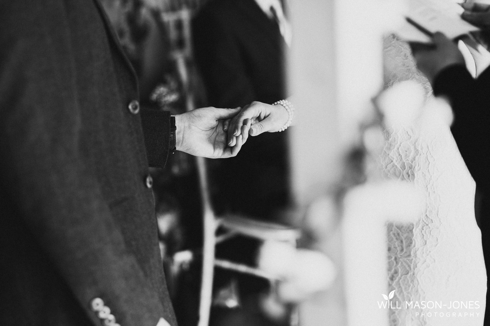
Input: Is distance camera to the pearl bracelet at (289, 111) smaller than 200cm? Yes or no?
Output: yes
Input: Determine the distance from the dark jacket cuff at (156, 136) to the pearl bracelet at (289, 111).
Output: 32.4cm
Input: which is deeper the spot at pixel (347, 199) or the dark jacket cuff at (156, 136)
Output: the spot at pixel (347, 199)
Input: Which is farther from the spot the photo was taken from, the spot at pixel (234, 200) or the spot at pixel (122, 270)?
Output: the spot at pixel (234, 200)
